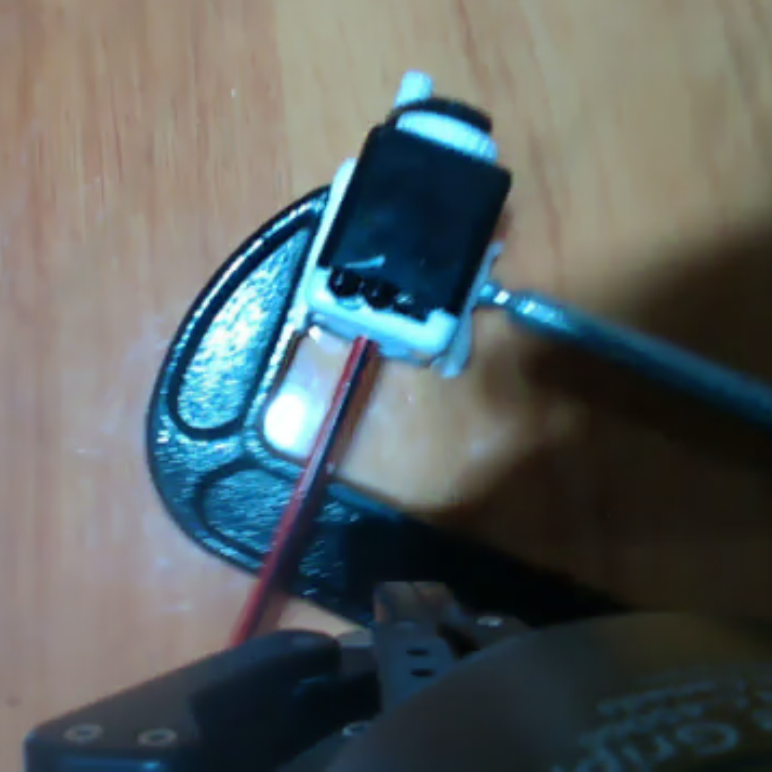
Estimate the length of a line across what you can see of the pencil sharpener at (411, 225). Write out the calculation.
Physical span ~ 7.6 cm
Opposite edges: (376, 342), (450, 101)
Span in pixels = sqrt((450 - 376)**2 + (342 - 101)**2) = 252 px
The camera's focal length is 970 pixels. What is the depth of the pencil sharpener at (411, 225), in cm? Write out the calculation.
Distance from the camera = focal length * physical span / span in pixels = 970 * 7.6 / 252 = 29.3 cm
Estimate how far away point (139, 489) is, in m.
0.373
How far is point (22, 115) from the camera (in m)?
0.379
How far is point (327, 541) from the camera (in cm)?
35.5
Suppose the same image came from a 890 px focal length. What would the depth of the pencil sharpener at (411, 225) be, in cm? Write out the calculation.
Distance from the camera = focal length * physical span / span in pixels = 890 * 7.6 / 252 = 26.8 cm
